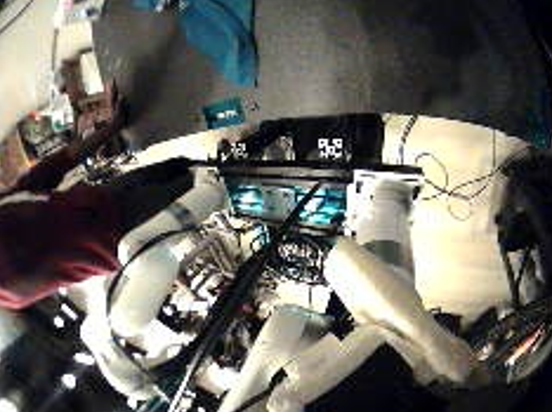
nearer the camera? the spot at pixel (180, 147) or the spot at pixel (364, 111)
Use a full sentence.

Comparing the spot at pixel (180, 147) with the spot at pixel (364, 111), the nearer to the camera is the spot at pixel (364, 111).

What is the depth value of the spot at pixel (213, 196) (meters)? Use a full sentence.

The range from the camera to the spot at pixel (213, 196) is 0.479 m.

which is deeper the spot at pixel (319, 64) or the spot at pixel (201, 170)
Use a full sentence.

Seen from the camera, of the spot at pixel (319, 64) and the spot at pixel (201, 170) the further one is the spot at pixel (201, 170).

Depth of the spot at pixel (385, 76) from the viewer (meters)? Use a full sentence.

The spot at pixel (385, 76) lies at roughly 0.150 m from the camera.

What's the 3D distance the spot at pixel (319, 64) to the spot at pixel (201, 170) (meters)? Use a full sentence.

The spot at pixel (201, 170) lies at a distance from the spot at pixel (319, 64) of about 0.419 m.

